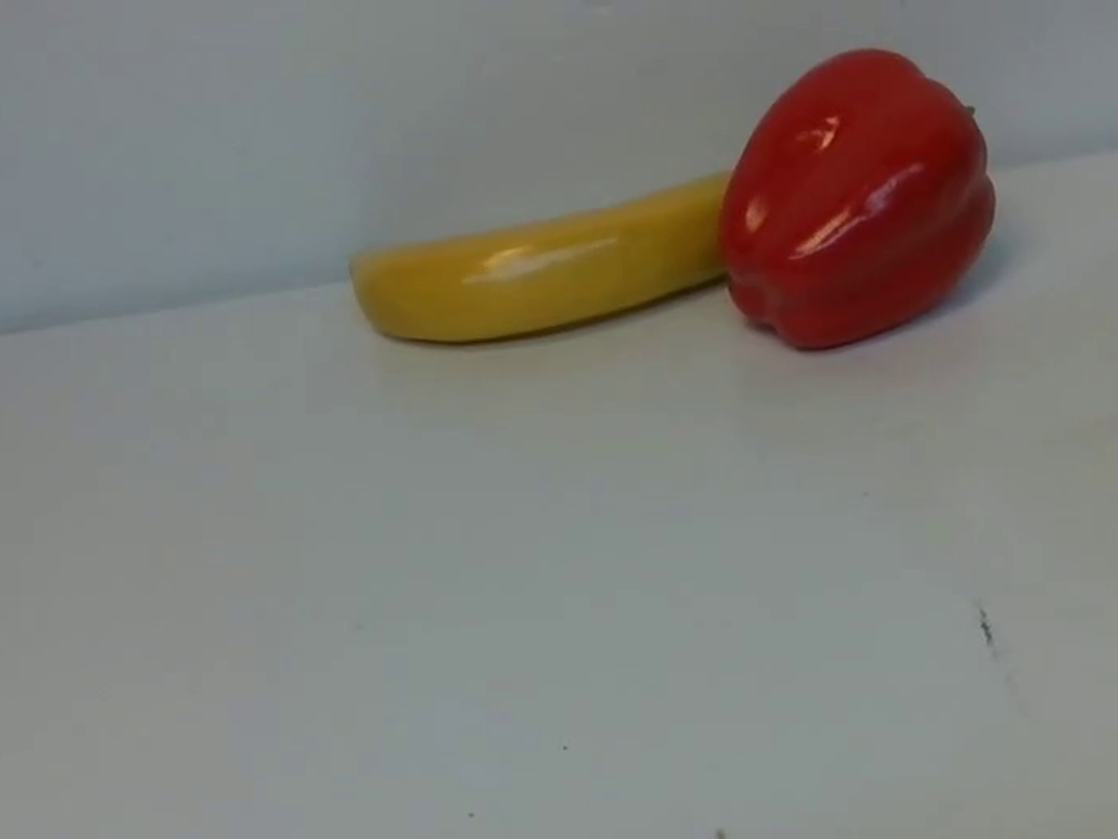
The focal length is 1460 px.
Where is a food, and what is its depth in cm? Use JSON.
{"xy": [858, 191], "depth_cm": 43.3}
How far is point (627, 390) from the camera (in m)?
0.466
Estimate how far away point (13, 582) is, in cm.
43.1
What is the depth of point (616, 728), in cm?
34.6
